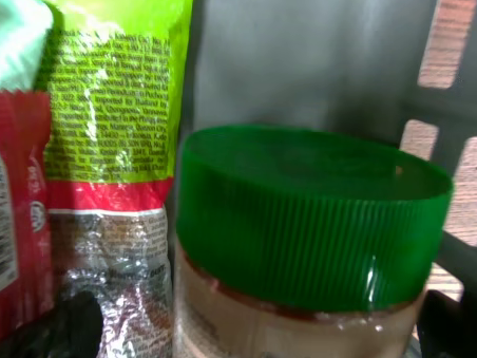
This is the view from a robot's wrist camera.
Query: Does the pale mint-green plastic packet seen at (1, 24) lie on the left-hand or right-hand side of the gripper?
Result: left
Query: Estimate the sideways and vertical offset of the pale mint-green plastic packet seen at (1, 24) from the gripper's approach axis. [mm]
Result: 55mm left, then 72mm up
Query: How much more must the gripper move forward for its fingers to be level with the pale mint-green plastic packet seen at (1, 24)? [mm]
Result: about 10mm
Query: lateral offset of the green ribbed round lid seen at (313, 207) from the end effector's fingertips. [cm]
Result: 1.0cm right
